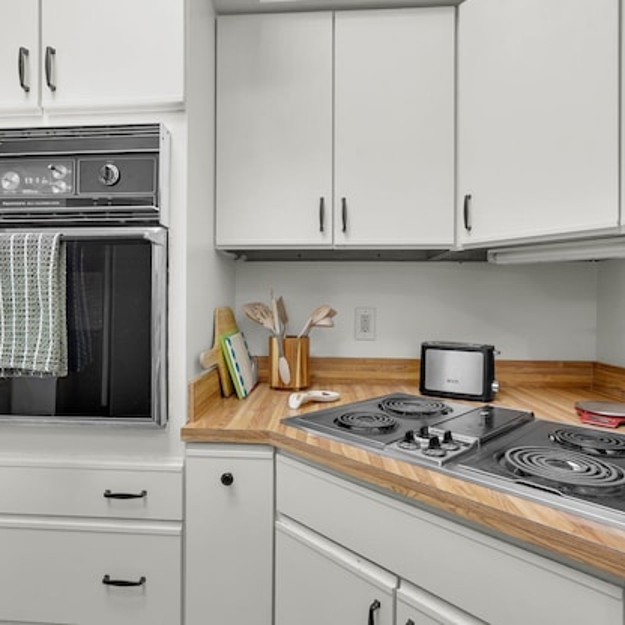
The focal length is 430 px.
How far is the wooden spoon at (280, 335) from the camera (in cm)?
164.3
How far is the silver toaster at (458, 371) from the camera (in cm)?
153.2
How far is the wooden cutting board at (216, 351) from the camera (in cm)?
150.3
